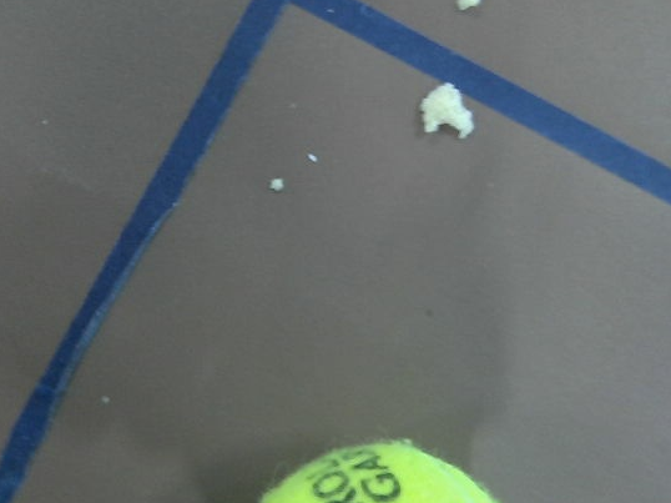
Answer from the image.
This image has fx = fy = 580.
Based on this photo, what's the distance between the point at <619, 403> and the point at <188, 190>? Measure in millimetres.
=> Close to 144 millimetres.
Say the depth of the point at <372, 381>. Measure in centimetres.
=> It's roughly 17.3 centimetres from the lens.
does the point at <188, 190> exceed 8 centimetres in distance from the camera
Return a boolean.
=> true
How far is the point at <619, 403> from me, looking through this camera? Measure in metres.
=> Depth: 0.174 metres.
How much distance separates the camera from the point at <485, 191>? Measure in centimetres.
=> 17.5 centimetres.
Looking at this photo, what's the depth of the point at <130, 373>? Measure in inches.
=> Somewhere near 6.7 inches.
